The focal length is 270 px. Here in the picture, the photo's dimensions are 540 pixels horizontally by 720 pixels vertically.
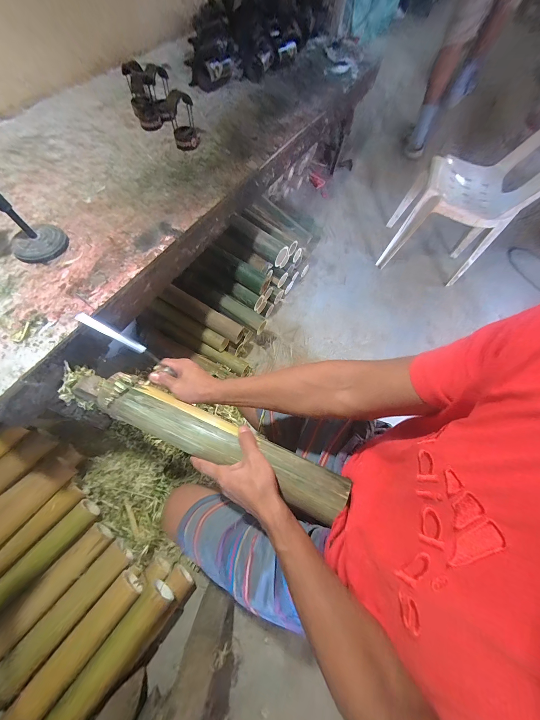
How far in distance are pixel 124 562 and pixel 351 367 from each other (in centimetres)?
79.0

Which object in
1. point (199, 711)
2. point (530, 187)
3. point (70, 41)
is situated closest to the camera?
point (199, 711)

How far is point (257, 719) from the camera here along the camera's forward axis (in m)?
0.64

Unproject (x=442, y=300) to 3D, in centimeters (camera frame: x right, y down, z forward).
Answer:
(98.3, -33.7, 152.7)

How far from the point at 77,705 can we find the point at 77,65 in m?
1.71

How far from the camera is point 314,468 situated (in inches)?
16.74

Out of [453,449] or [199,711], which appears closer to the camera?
[453,449]

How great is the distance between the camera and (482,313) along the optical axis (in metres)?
1.73

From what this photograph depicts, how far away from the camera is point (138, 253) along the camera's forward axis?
2.001ft

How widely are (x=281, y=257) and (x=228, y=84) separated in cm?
62.6

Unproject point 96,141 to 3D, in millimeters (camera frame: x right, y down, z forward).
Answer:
(-500, -629, 772)

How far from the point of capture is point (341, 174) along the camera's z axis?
1731 mm

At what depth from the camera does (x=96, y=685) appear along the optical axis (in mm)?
605

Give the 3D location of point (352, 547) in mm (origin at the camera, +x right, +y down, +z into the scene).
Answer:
(112, 254, 364)

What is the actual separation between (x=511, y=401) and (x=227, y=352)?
0.93 meters

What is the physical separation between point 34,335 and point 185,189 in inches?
19.79

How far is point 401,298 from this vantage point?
4.693 feet

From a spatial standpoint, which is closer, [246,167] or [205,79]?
[246,167]

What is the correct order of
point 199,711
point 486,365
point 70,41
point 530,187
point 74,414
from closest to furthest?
point 486,365
point 199,711
point 74,414
point 70,41
point 530,187

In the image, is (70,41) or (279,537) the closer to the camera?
(279,537)

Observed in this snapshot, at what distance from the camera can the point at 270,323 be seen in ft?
3.88

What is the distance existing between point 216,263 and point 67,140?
52.2 cm

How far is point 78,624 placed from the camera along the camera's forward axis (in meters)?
0.64
